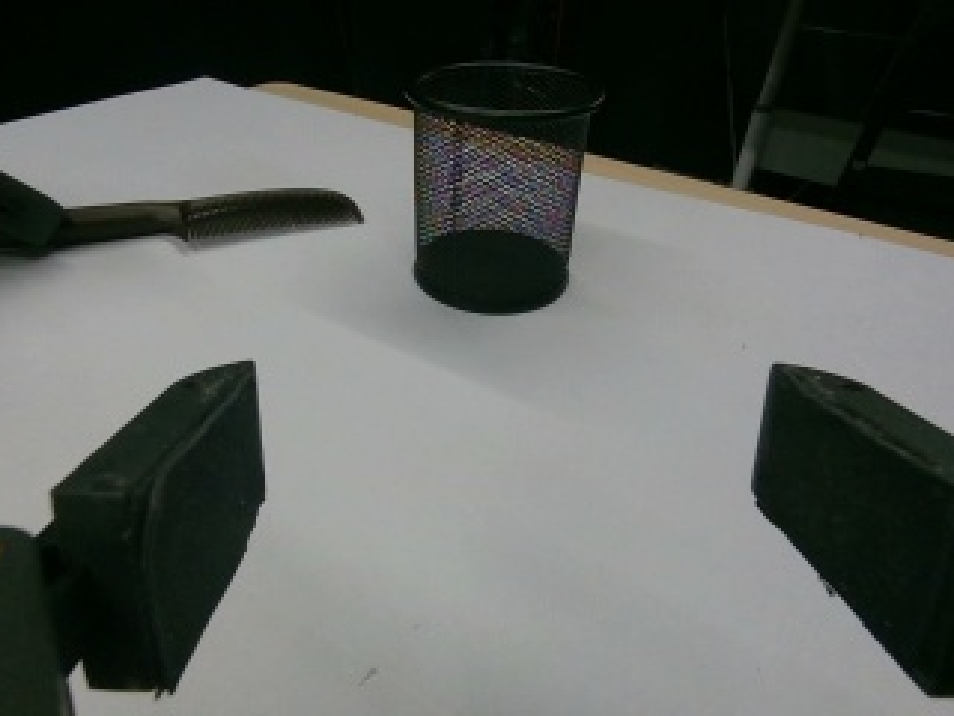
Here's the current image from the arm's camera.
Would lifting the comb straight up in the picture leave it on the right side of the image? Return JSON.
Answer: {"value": "no"}
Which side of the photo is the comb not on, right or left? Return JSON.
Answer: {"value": "right"}
